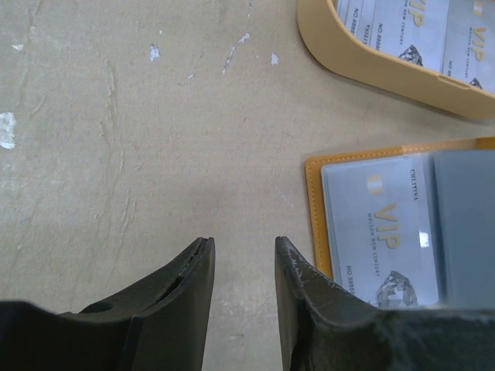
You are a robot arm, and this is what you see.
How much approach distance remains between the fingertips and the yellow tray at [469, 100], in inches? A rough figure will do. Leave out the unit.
4

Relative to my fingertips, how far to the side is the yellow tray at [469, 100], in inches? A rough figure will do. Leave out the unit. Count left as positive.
-6

